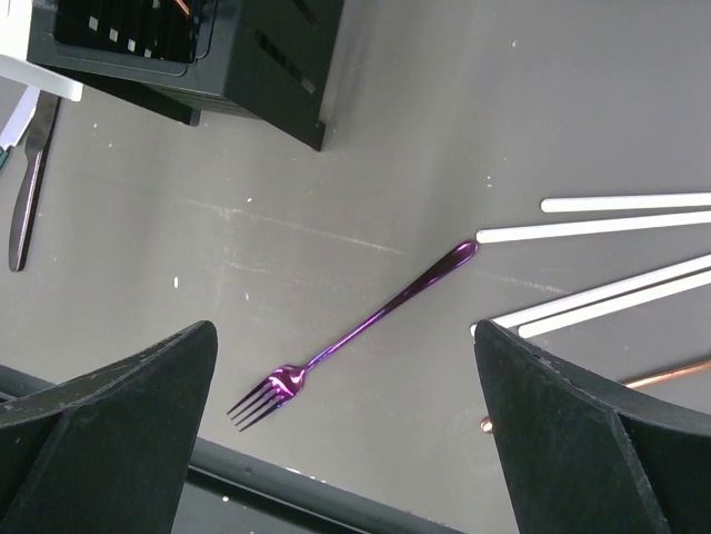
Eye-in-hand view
How far away does the purple fork located at x=289, y=381 sit from the point where this was shot? Tell me briefly.
It's about 12.7 inches away.

From where the camera sits, does pixel x=258, y=502 lie nearer than the brown stick located at x=668, y=376?
No.

Along the viewing direction, how far away is pixel x=660, y=89? Tell me briefly.
Around 10.0 inches.

